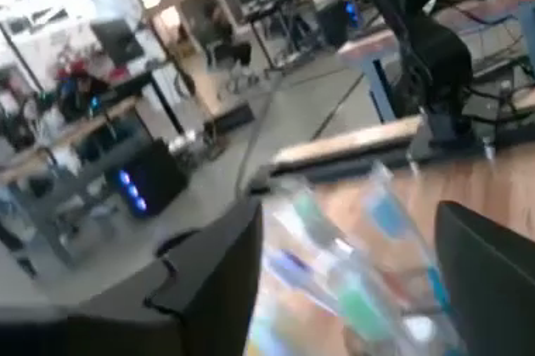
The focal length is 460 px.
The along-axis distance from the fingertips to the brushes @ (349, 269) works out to 12 cm.
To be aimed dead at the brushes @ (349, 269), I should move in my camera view down.
